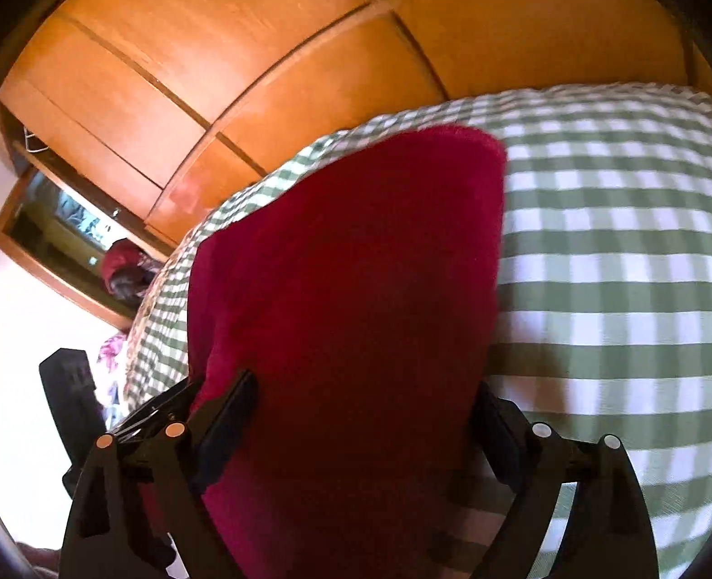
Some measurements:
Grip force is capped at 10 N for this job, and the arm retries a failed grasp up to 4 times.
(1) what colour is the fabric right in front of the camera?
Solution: The fabric is dark red.
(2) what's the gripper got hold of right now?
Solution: a piece of red cloth
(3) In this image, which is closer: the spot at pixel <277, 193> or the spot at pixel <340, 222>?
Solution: The spot at pixel <340, 222> is closest.
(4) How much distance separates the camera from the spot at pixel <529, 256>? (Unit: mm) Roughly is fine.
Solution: Approximately 123mm.
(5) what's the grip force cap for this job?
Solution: 10 N
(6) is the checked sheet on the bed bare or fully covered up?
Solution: partly covered, mostly visible
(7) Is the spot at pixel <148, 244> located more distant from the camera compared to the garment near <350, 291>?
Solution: Yes.
